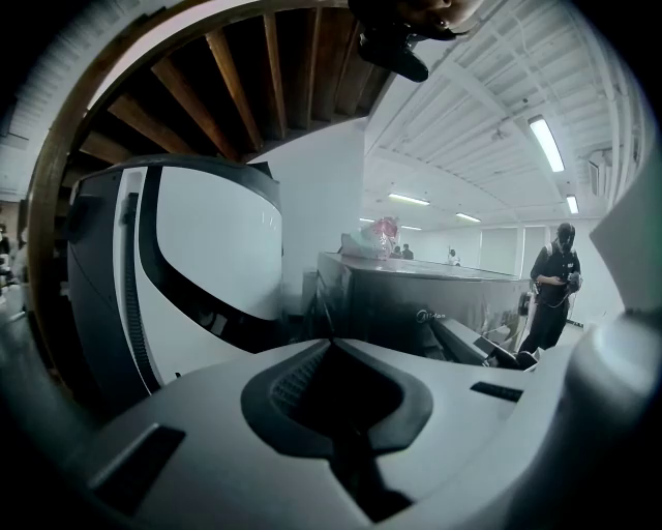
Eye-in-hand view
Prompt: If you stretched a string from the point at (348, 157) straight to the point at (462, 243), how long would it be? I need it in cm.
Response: 483.8 centimetres

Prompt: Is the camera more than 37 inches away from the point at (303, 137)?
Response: Yep

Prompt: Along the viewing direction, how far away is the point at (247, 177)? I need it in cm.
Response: 30.9 centimetres

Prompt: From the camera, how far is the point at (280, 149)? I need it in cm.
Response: 146.5 centimetres

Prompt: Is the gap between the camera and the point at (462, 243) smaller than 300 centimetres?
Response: Nope

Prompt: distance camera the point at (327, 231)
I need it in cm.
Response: 172.5 centimetres

